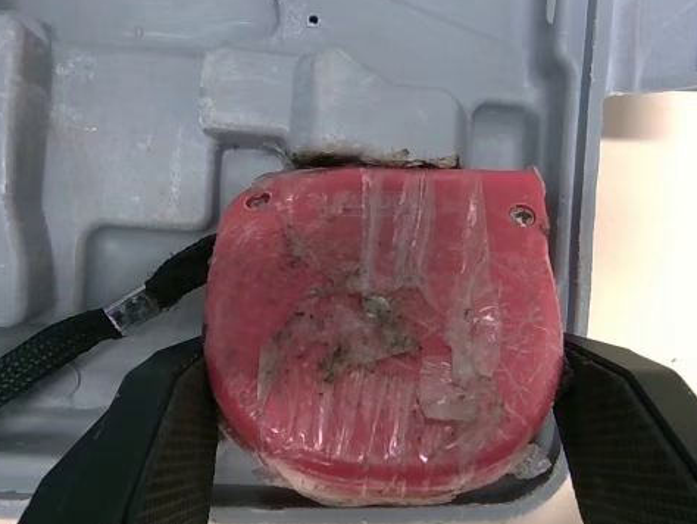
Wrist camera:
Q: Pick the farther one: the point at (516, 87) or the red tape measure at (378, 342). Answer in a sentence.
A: The point at (516, 87) sits farther back.
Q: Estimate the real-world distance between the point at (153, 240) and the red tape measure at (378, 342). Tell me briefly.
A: Somewhere around 1.9 inches.
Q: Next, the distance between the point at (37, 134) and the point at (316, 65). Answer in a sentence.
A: My estimate is 2.0 inches.
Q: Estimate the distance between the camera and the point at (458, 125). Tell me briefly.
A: Looks like 4.2 inches.
